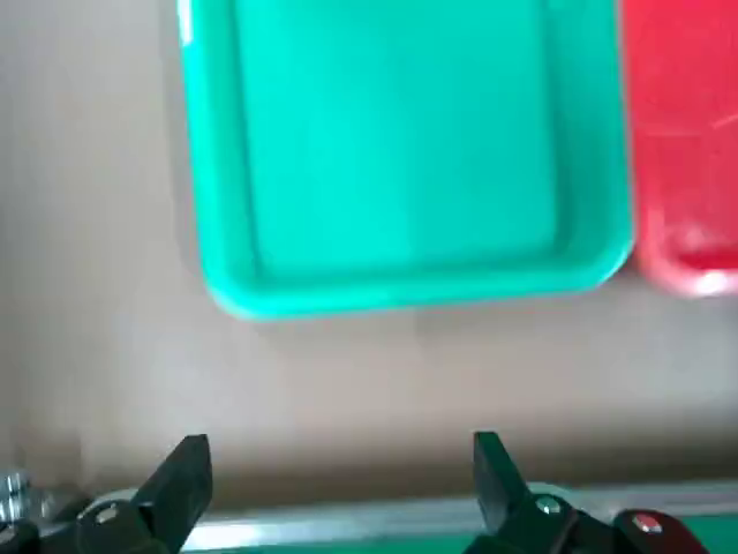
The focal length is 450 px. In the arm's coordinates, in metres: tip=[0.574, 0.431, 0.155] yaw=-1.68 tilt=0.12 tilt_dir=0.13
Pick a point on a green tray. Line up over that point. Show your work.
Green tray: at (408, 152)
Going straight down, the gripper lands at: (365, 359)
Error right in the image ≈ 0.030 m
Error up in the image ≈ 0.140 m
Image right, in the arm's axes = (cos(yaw), sin(yaw)) = (cos(-1.68), sin(-1.68)) = (-0.109, -0.994)
Image up, in the arm's axes = (-sin(yaw), cos(yaw)) = (0.994, -0.109)
Move = error right · image right + error up · image up = 0.030 · (-0.109, -0.994) + 0.140 · (0.994, -0.109) = (0.136, -0.045) m
New position = tip + move = (0.574, 0.431) + (0.136, -0.045) = (0.710, 0.386) m
Distance to move = √(0.136² + (-0.045)²) = 0.143 m
Lined up before the move (within 0.02 m)? 0.143 ≥ 0.02, so no
